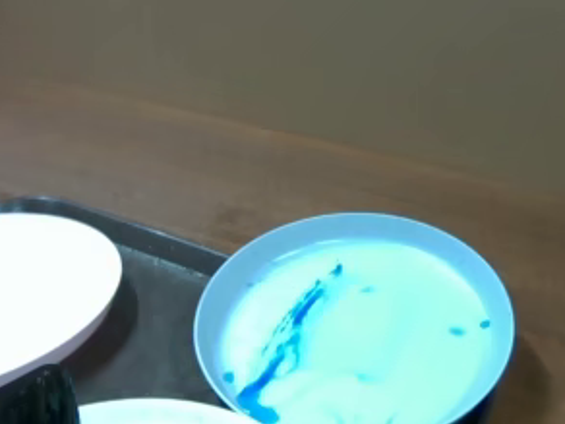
| the surface at [196, 291] depth | 442 millimeters |
| the surface at [277, 159] depth | 643 millimeters |
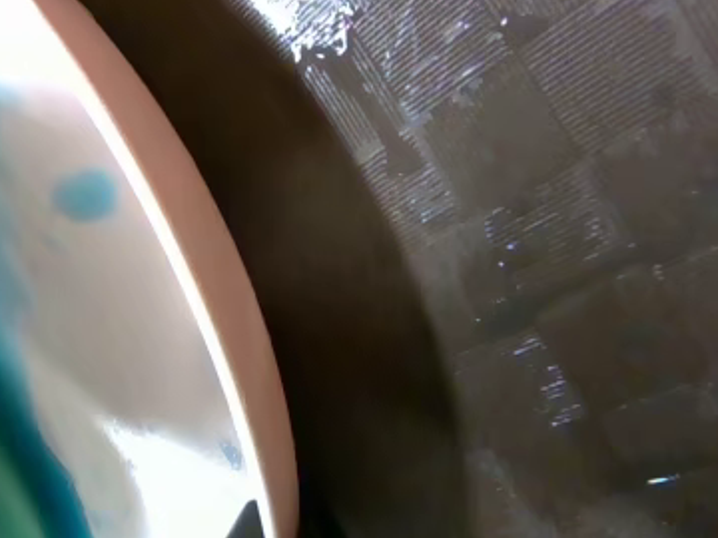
| the surface at [425, 359] depth | 81 millimeters |
| the surface at [573, 116] depth | 67 millimeters |
